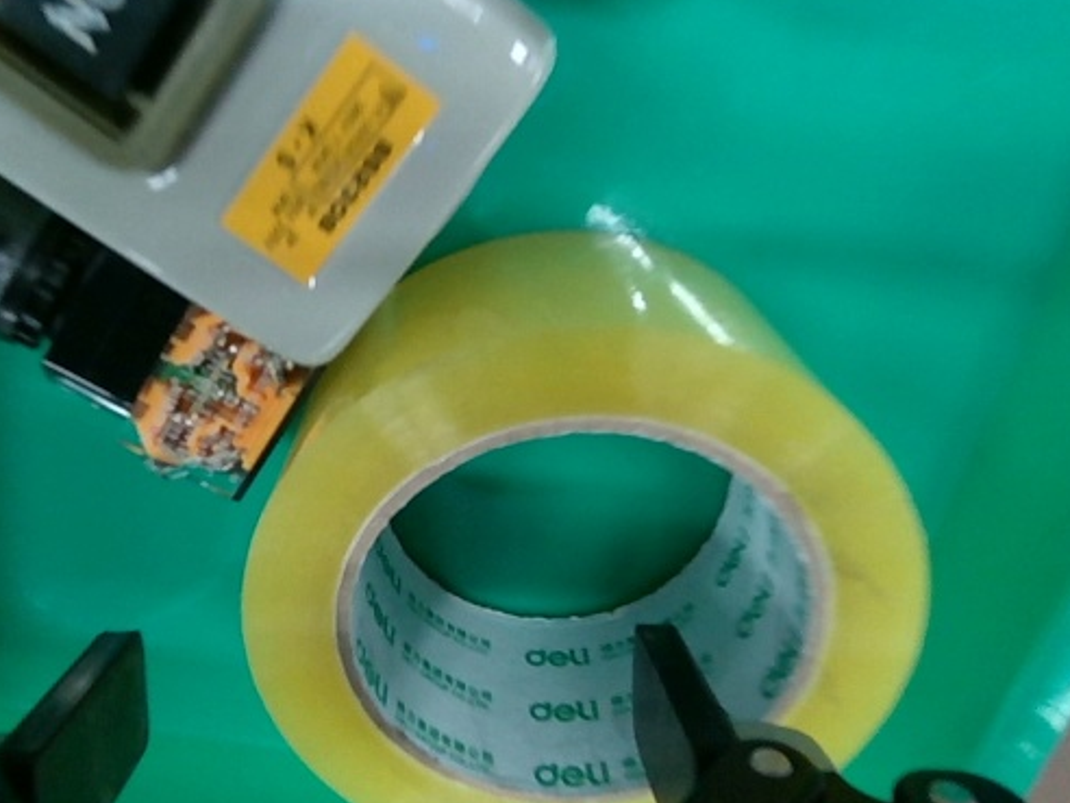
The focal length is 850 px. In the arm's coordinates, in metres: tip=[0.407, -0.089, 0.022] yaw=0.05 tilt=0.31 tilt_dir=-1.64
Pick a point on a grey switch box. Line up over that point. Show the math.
Grey switch box: at (135, 35)
Going straight down, the gripper lands at: (393, 646)
Gap right in the image ≈ -0.023 m
Gap up in the image ≈ 0.114 m
Image right, in the arm's axes = (cos(yaw), sin(yaw)) = (cos(0.05), sin(0.05)) = (0.999, 0.050)
Image up, in the arm's axes = (-sin(yaw), cos(yaw)) = (-0.050, 0.999)
Move = gap right · image right + gap up · image up = -0.023 · (0.999, 0.050) + 0.114 · (-0.050, 0.999) = (-0.029, 0.113) m
Target = tip + move = (0.407, -0.089) + (-0.029, 0.113) = (0.378, 0.024) m
Length of the move = √((-0.029)² + 0.113²) = 0.117 m
Lined up before moving (within 0.02 m)? 0.117 ≥ 0.02, so no
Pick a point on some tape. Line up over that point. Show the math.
Tape: at (592, 514)
Going straight down, the gripper lands at: (393, 646)
Gap right in the image ≈ 0.042 m
Gap up in the image ≈ 0.012 m
Image right, in the arm's axes = (cos(yaw), sin(yaw)) = (cos(0.05), sin(0.05)) = (0.999, 0.050)
Image up, in the arm's axes = (-sin(yaw), cos(yaw)) = (-0.050, 0.999)
Move = gap right · image right + gap up · image up = 0.042 · (0.999, 0.050) + 0.012 · (-0.050, 0.999) = (0.041, 0.014) m
Target = tip + move = (0.407, -0.089) + (0.041, 0.014) = (0.448, -0.075) m
Length of the move = √(0.041² + 0.014²) = 0.043 m
Lined up before moving (within 0.02 m)? 0.043 ≥ 0.02, so no
